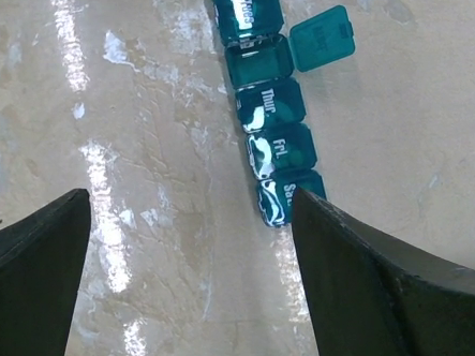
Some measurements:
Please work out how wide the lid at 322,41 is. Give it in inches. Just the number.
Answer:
1.5
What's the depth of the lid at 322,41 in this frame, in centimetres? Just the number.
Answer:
23.9
